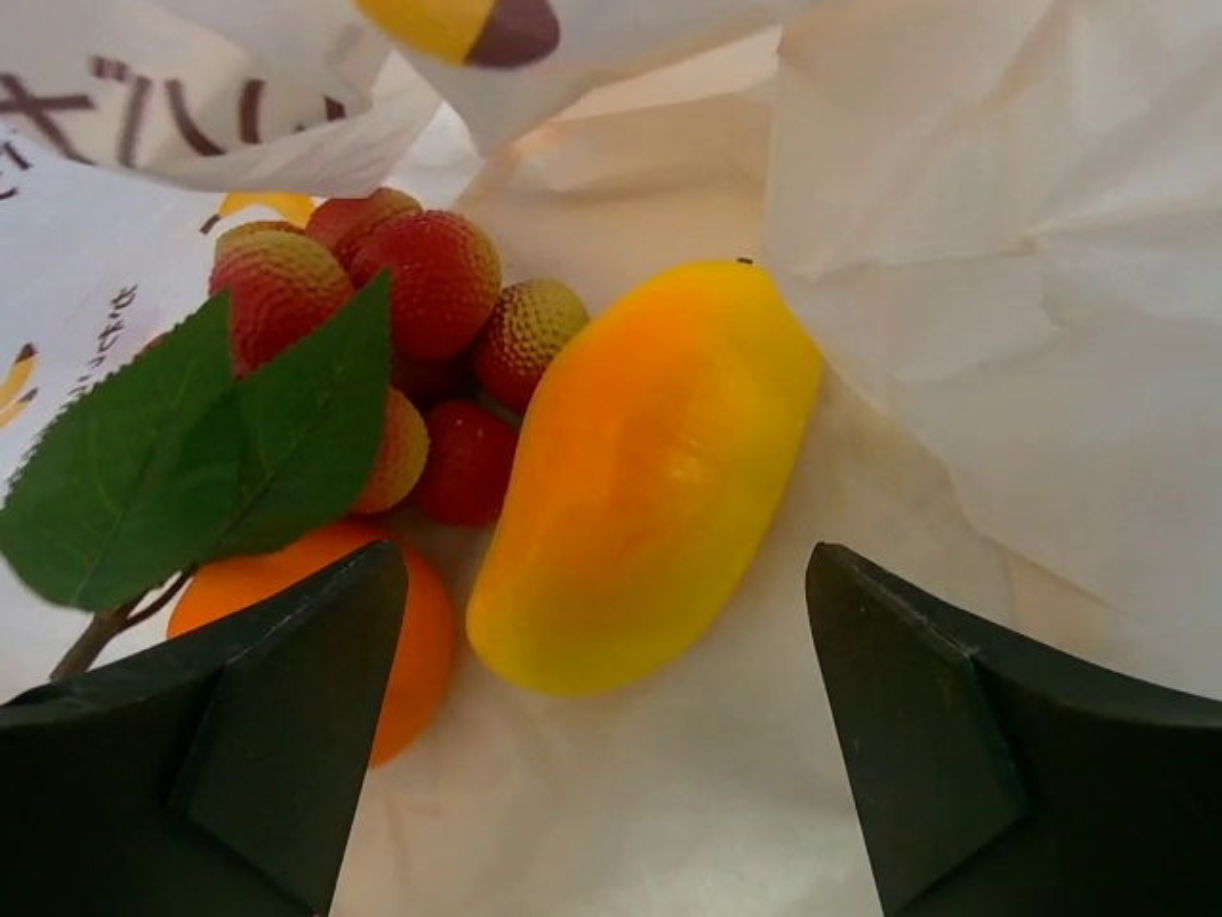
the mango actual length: 11 cm.
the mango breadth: 6 cm.
